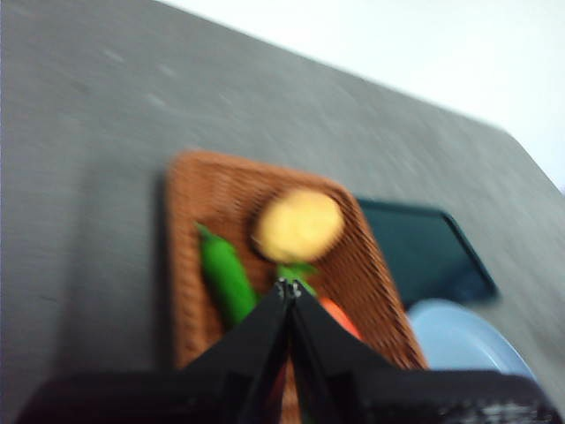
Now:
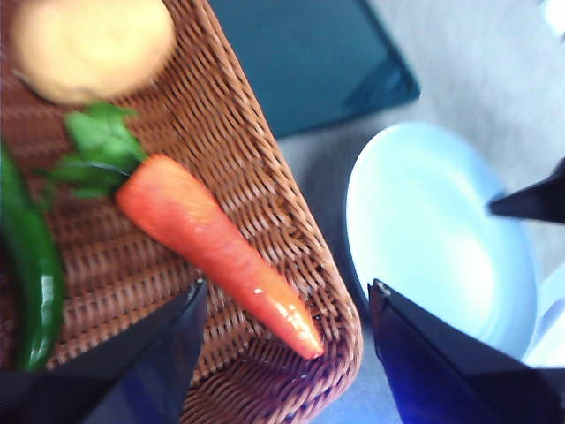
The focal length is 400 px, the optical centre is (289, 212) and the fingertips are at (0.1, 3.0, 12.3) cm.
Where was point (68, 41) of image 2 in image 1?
[290, 223]
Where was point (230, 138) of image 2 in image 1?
[370, 301]
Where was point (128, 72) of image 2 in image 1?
[316, 248]
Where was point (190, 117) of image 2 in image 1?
[341, 284]
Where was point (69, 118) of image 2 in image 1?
[276, 268]
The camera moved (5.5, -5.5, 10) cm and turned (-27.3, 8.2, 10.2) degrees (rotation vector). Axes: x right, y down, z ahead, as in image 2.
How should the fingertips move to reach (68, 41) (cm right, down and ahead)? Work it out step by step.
Match in image 1: (290, 223)
Lens distortion: small
With the camera's turn undone = (290, 223) rotated by (27.3, -8.2, -10.2) degrees = (212, 24)
Disparity in x = 212 - 68 = 144 px
Pixels from centre = 212 - 289 = -77 px
Depth = (focal length · move right - pixels from centre · move ahead) / disparity = (400 · 5.5 - (-77) · 10) / 144 = (2200 - (-770)) / 144 = 2970 / 144 = 20.6 cm
Right of the camera = (x - centre x) · depth / focal length = (68 - 289) · 20.6 / 400 = -11.4 cm
Down from the camera = (y - centre y) · depth / focal length = (41 - 212) · 20.6 / 400 = -8.8 cm
Offset = (right, down, depth) - fingertips = (-11.4, -8.8, 20.6) - (0.1, 3.0, 12.3) = (-11.5, -11.8, 8.3) cm
Between the fingers? no
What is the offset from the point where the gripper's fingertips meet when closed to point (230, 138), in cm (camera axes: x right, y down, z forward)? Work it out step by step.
Match in image 1: (370, 301)
Lens distortion: small
With the camera's turn undone = (370, 301) rotated by (27.3, -8.2, -10.2) degrees = (309, 97)
Disparity in x = 309 - 230 = 79 px
Pixels from centre = 309 - 289 = 20 px
Depth = (focal length · move right - pixels from centre · move ahead) / disparity = (400 · 5.5 - 20 · 10) / 79 = (2200 - 200) / 79 = 2000 / 79 = 25.3 cm
Right of the camera = (x - centre x) · depth / focal length = (230 - 289) · 25.3 / 400 = -3.7 cm
Down from the camera = (y - centre y) · depth / focal length = (138 - 212) · 25.3 / 400 = -4.7 cm
Offset = (right, down, depth) - fingertips = (-3.7, -4.7, 25.3) - (0.1, 3.0, 12.3) = (-3.8, -7.7, 13.0) cm
Between the fingers? no
